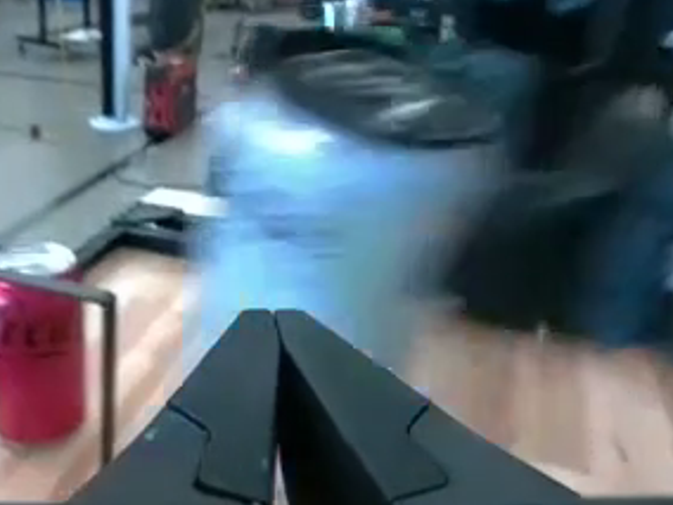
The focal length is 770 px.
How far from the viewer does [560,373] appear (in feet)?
2.148

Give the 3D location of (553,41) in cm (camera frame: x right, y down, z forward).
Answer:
(6.5, -6.5, 24.6)

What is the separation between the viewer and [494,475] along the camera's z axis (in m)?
0.065

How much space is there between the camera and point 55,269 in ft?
1.500

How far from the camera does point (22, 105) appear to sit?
457.2 centimetres

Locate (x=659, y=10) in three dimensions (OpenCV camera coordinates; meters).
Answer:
(0.093, -0.071, 0.238)

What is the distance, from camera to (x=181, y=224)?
82.9 cm

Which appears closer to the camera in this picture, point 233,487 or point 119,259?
point 233,487

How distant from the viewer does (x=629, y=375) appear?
0.663m

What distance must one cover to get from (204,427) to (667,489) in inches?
20.91

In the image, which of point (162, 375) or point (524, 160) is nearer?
point (524, 160)

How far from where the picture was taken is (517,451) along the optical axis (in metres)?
0.554

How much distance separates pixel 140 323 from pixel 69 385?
0.568 feet

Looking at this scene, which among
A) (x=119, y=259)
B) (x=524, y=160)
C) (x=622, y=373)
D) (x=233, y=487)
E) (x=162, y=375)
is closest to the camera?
(x=233, y=487)

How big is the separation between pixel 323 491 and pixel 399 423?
0.013 meters

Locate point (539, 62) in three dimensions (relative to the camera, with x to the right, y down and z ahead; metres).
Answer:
(0.061, -0.059, 0.248)

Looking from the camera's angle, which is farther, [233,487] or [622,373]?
[622,373]

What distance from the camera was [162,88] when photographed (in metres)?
4.152

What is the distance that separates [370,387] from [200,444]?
21 millimetres

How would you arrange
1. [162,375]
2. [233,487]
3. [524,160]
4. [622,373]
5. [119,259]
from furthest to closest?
[119,259] > [622,373] > [162,375] > [524,160] > [233,487]

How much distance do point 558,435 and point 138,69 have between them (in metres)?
4.295

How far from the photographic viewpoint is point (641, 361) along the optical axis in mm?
686

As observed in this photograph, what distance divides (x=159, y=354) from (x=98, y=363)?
0.050m
